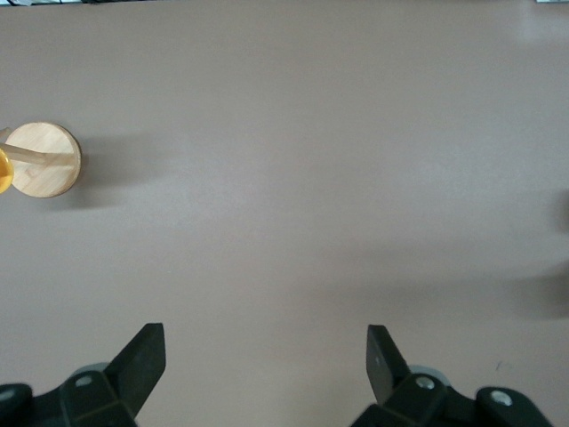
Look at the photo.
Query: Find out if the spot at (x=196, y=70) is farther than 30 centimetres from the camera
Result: Yes.
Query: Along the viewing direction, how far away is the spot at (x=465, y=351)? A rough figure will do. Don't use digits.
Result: Sixty-one centimetres.
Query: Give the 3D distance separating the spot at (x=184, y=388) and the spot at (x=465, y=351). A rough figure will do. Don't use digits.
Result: Fifty-one centimetres.
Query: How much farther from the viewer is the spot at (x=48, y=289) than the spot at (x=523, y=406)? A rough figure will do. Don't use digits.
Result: Fifty-one centimetres.
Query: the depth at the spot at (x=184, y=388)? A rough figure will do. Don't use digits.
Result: Sixty-one centimetres.
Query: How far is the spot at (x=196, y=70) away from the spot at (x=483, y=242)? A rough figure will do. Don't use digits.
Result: Fifty-nine centimetres.
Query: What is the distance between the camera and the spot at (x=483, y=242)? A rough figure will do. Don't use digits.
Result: Sixty-one centimetres.
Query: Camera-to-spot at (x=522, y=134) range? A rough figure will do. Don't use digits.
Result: Sixty-one centimetres.
